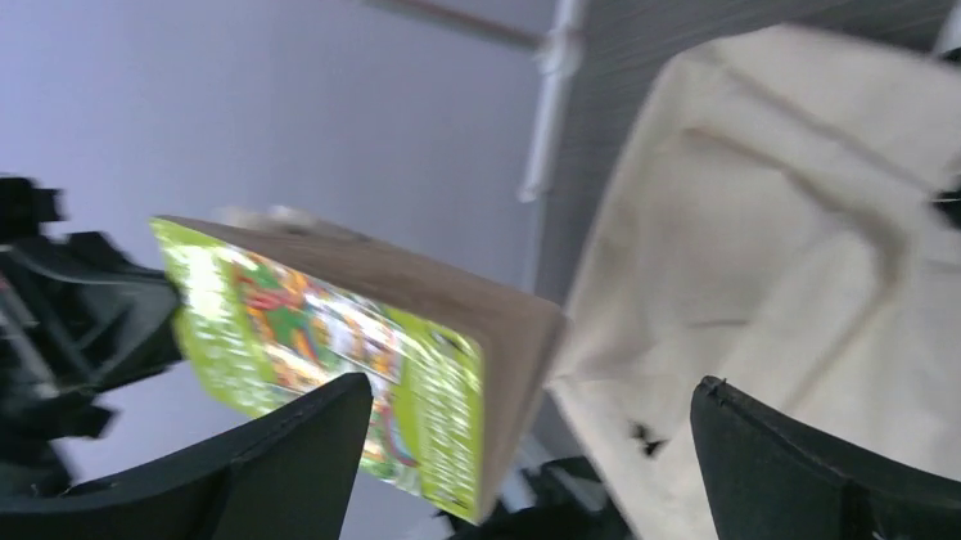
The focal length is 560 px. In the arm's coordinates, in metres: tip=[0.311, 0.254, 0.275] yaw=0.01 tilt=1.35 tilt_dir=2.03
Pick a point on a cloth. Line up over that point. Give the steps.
Cloth: pixel (781, 275)
Going straight down, the gripper lands at: (907, 395)
Offset right in the image ≈ -0.060 m
Offset up in the image ≈ 0.068 m
Image right, in the arm's axes = (cos(yaw), sin(yaw)) = (cos(0.01), sin(0.01)) = (1.000, 0.010)
Image up, in the arm's axes = (-sin(yaw), cos(yaw)) = (-0.010, 1.000)
Move = offset right × image right + offset up × image up = -0.060 × (1.000, 0.010) + 0.068 × (-0.010, 1.000) = (-0.061, 0.067) m
Target = tip + move = (0.311, 0.254) + (-0.061, 0.067) = (0.250, 0.321) m
Distance to move = √((-0.061)² + 0.067²) = 0.091 m
Lined up to begin with (within 0.02 m)? 0.091 ≥ 0.02, so no
